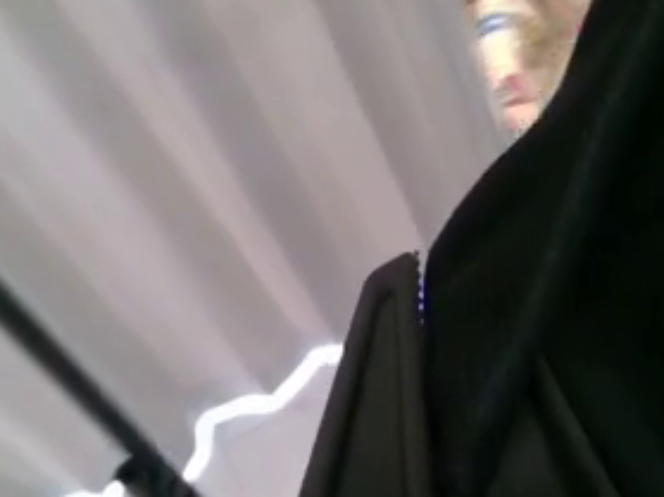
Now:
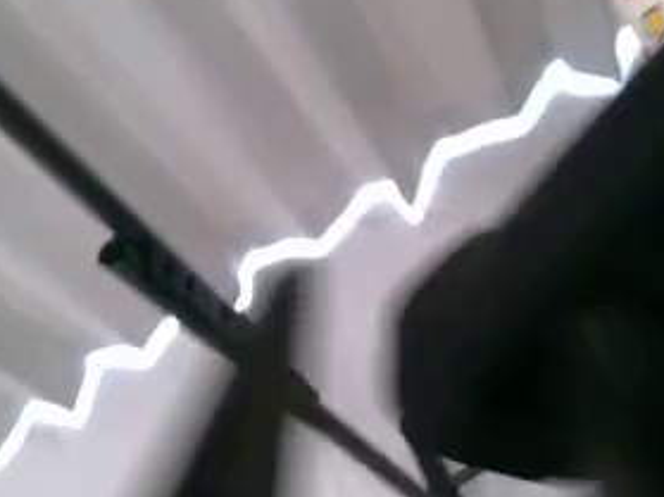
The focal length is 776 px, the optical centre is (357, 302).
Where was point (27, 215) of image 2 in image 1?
[5, 372]
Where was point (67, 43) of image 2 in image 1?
[61, 225]
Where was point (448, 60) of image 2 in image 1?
[396, 242]
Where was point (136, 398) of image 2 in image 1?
out of view
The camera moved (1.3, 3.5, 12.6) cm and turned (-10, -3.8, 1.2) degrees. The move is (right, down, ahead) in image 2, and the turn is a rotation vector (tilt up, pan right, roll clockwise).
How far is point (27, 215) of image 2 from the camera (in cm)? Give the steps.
Match in image 1: (5, 372)
Lens distortion: small
Without the rotation = (5, 372) rotated by (10, 3.8, -1.2) degrees = (66, 243)
Parallax in x = 66 - 27 = 39 px
Pixels from centre = 66 - 357 = -291 px
Depth = (focal length * move right - pixels from centre * move ahead) / parallax = (776 * 1.3 - (-291) * 12.6) / 39 = (1008.8 - (-3666.6)) / 39 = 4675.4 / 39 = 119.9 cm
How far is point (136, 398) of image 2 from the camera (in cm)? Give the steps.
Match in image 1: out of view, so can't triangulate
Depth by eye ≈ 143.2 cm
